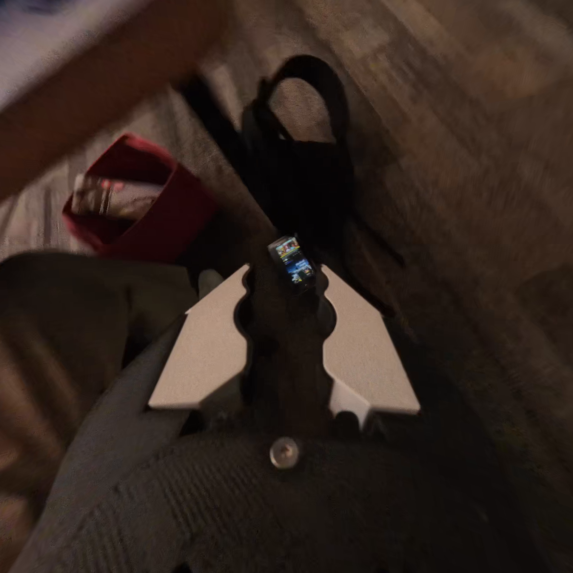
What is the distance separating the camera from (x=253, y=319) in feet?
2.693

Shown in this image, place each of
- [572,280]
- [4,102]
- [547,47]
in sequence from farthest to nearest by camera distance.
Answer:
[547,47], [572,280], [4,102]

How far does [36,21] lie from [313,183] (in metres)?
0.690

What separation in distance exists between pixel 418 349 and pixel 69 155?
200mm

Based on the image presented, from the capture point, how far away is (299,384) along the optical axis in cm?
72.4

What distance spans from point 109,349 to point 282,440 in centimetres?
37.0

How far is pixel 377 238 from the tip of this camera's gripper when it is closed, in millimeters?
675

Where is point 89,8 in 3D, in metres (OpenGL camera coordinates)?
(-0.089, 0.127, -0.109)

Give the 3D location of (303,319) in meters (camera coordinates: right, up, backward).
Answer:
(0.054, -0.107, -0.770)

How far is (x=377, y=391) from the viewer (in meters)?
0.066

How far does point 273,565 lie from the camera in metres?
0.037

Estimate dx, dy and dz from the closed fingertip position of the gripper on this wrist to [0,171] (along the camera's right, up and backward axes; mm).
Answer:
(-157, 48, 21)

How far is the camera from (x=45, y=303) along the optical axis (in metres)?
0.310

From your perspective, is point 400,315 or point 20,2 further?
point 400,315

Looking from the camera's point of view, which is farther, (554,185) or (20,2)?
(554,185)

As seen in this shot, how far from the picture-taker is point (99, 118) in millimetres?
125

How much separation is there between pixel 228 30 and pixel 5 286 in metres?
0.390

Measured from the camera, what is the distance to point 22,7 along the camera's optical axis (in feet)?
0.457

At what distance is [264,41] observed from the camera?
3.775ft

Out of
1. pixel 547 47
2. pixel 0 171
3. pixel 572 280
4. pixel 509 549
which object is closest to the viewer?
pixel 509 549

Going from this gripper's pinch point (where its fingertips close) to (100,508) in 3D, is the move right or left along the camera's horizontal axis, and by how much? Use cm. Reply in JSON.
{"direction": "left", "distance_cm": 3.3}

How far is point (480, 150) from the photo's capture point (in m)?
0.726

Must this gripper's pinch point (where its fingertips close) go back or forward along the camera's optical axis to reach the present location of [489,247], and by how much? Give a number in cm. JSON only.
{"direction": "forward", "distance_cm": 50.4}

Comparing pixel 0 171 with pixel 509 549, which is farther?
pixel 0 171

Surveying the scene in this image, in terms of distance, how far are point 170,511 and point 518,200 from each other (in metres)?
0.945

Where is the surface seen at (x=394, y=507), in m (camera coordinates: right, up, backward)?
(0.019, -0.039, -0.043)

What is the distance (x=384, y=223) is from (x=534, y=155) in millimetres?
430
